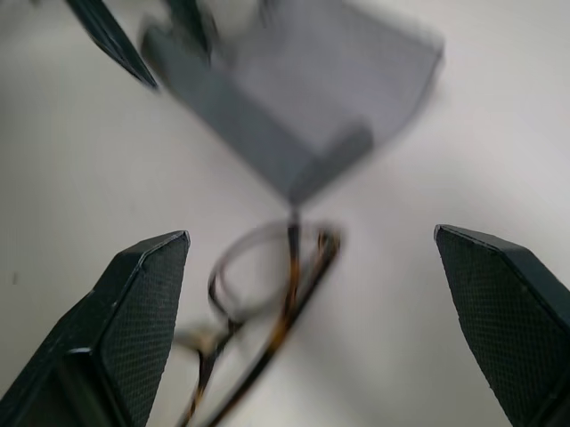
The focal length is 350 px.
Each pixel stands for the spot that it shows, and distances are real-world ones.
distance between the spot at 204,110 and the spot at 339,177	3.2in
the spot at 204,110 observed depth	7.6in
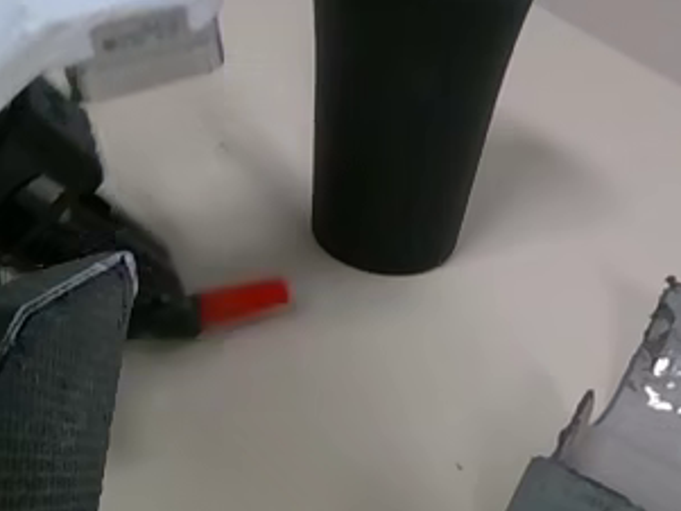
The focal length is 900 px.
distance between the spot at 442,116 and the spot at 272,335	3.7in
the spot at 209,333 observed depth	11.8in
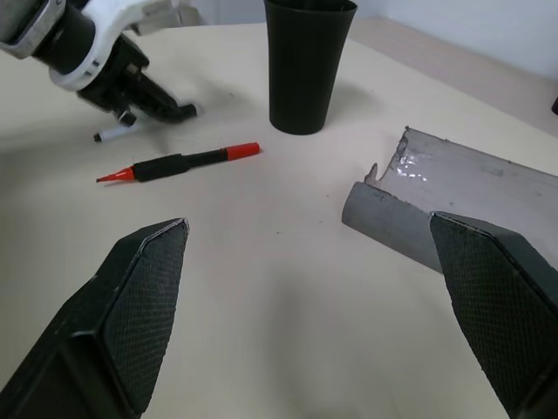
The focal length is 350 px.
distance between the spot at 102,169 and the spot at 432,188	10.6in
the spot at 432,188 observed depth	11.1in
